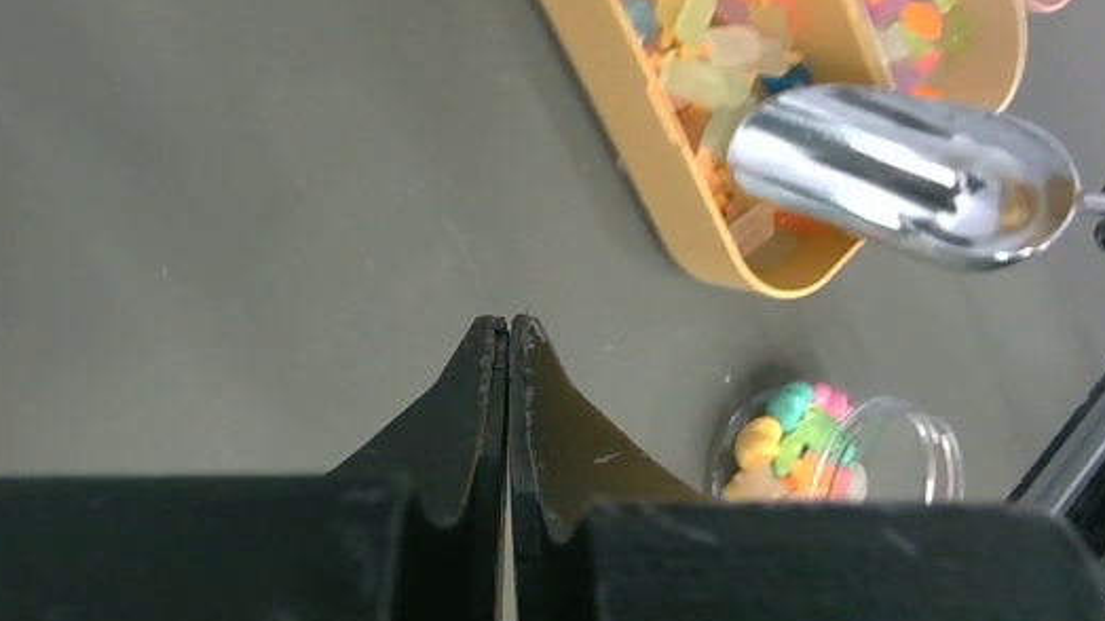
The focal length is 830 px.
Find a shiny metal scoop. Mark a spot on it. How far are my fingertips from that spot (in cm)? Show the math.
Where the fingertips would meet: at (508, 338), depth ~ 14.9 cm
Shiny metal scoop: at (960, 186), depth ~ 26.5 cm
Forward = object depth - fingertip depth = 26.5 - 14.9 = 11.6 cm
Right of the fingertips ~ 14.7 cm
Down from the fingertips ~ -3.4 cm
Total distance = sqrt(forward**2 + right**2 + down**2) = sqrt(11.6**2 + 14.7**2 + (-3.4)**2) = 19.0 cm
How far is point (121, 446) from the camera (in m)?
0.230
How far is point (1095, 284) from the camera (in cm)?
51.0
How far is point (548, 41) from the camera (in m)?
0.294
